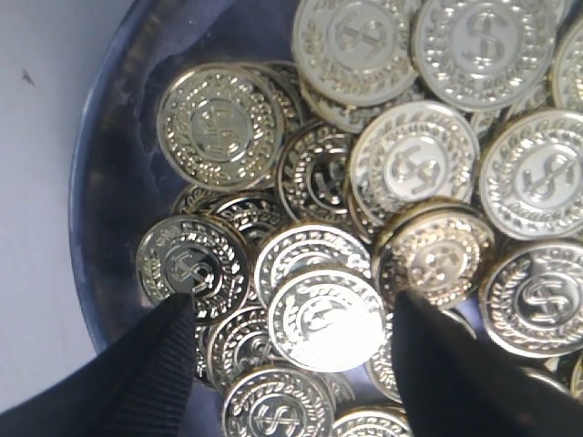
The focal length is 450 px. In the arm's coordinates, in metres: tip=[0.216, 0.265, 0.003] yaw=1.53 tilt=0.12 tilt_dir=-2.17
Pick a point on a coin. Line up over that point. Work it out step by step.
Coin: pixel (480, 52)
Spot straight below the gripper: (298, 311)
Offset right in the picture ≈ 0.042 m
Offset up in the picture ≈ 0.071 m
Picture right, in the arm's axes = (cos(yaw), sin(yaw)) = (cos(1.53), sin(1.53)) = (0.041, 0.999)
Picture up, in the arm's axes = (-sin(yaw), cos(yaw)) = (-0.999, 0.041)
Move = offset right * picture right + offset up * picture up = 0.042 * (0.041, 0.999) + 0.071 * (-0.999, 0.041) = (-0.069, 0.045) m
Goal = tip + move = (0.216, 0.265) + (-0.069, 0.045) = (0.147, 0.310) m
Length of the move = sqrt((-0.069)^2 + 0.045^2) = 0.082 m
Already lined up (within 0.02 m)? 0.082 >= 0.02, so no
